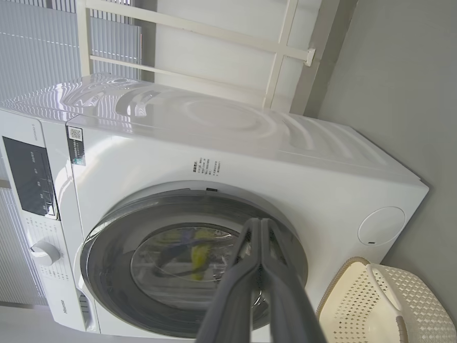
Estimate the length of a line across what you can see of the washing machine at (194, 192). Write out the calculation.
Real size: about 80.9 cm
Opposite edges: (26, 235), (378, 147)
Size in pixels = sqrt((378 - 26)^2 + (235 - 147)^2) = 363 px
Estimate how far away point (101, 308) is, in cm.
59.5
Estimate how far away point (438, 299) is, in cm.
43.8
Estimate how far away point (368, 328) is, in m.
0.618
